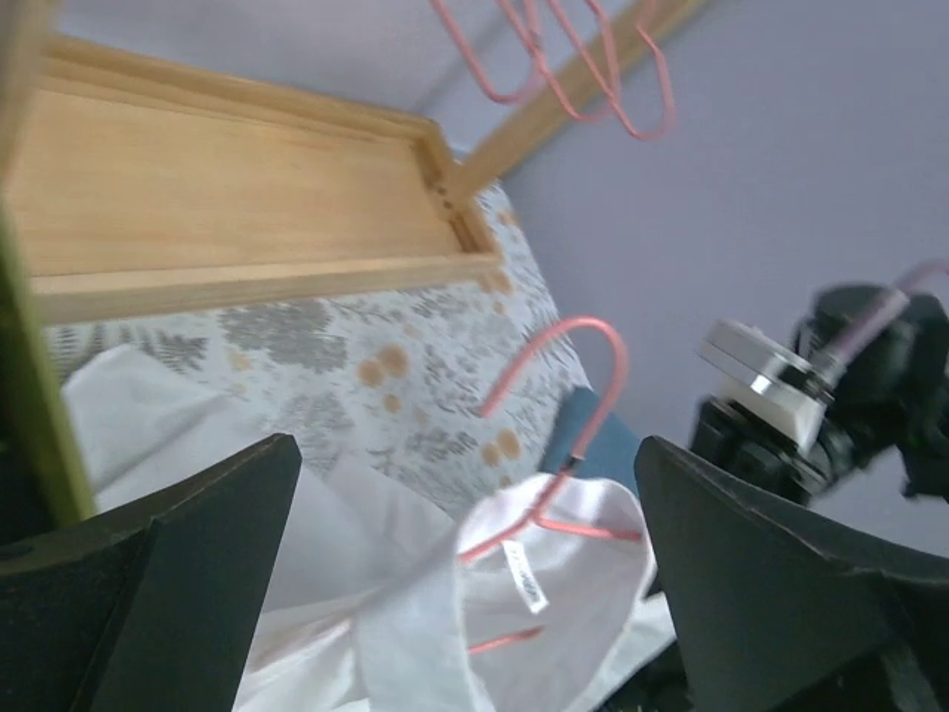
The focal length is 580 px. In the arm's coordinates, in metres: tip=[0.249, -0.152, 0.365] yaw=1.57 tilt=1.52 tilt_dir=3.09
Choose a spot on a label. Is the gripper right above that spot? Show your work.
Label: at (525, 582)
Where the gripper would land: (93, 634)
Error right in the image ≈ 0.136 m
Error up in the image ≈ 0.008 m
Image right, in the arm's axes = (cos(yaw), sin(yaw)) = (cos(1.57), sin(1.57)) = (0.001, 1.000)
Image up, in the arm's axes = (-sin(yaw), cos(yaw)) = (-1.000, 0.001)
Move = error right × image right + error up × image up = 0.136 × (0.001, 1.000) + 0.008 × (-1.000, 0.001) = (-0.008, 0.136) m
Target = tip + move = (0.249, -0.152) + (-0.008, 0.136) = (0.241, -0.016) m
Distance to move = √((-0.008)² + 0.136²) = 0.136 m
Lined up (within 0.02 m)? 0.136 ≥ 0.02, so no
